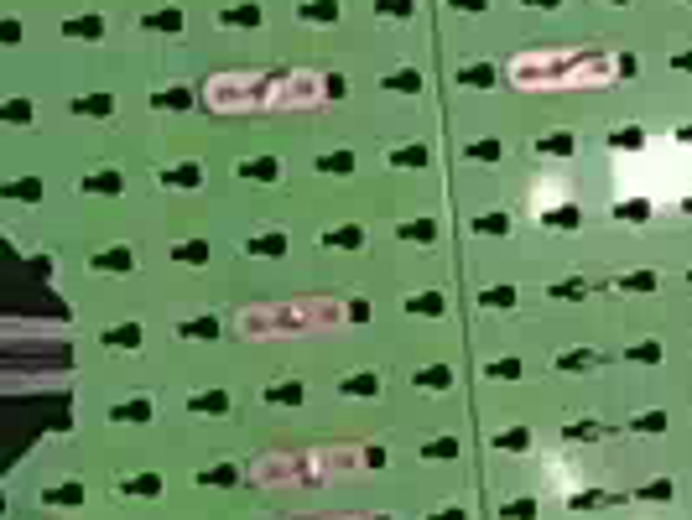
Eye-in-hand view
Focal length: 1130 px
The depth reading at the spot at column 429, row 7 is 29.8 inches.
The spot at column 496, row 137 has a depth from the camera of 29.9 inches.
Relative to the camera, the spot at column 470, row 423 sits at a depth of 29.8 inches.
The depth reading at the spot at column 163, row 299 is 29.7 inches.
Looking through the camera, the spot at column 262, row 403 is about 29.8 inches away.
